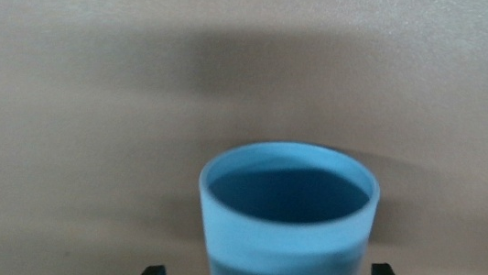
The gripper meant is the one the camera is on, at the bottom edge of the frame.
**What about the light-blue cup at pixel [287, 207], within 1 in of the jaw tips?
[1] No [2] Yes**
1

